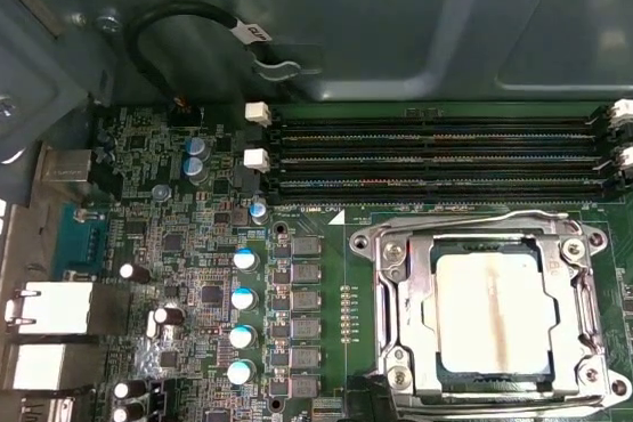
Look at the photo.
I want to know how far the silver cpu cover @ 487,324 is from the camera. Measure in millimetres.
In camera coordinates, the silver cpu cover @ 487,324 has a depth of 164 millimetres.
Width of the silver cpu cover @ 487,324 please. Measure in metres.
The true width of the silver cpu cover @ 487,324 is 0.083 metres.
